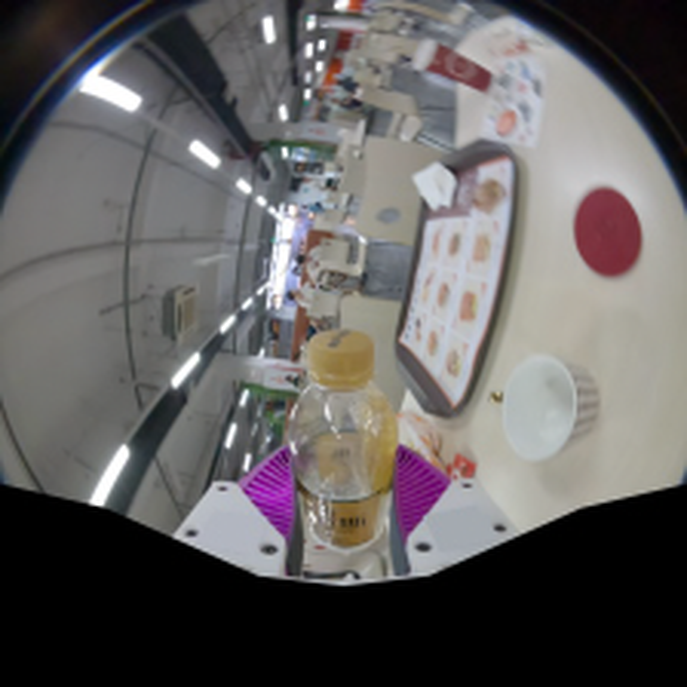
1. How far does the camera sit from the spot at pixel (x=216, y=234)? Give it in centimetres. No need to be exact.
508 centimetres.
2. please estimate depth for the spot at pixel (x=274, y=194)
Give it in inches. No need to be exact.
269 inches.
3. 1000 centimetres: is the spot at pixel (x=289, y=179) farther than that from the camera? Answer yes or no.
No.
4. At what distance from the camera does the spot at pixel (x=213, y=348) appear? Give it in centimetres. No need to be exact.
515 centimetres.
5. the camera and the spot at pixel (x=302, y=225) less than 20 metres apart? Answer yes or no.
Yes.
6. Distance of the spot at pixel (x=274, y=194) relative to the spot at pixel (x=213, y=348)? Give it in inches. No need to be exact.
189 inches.
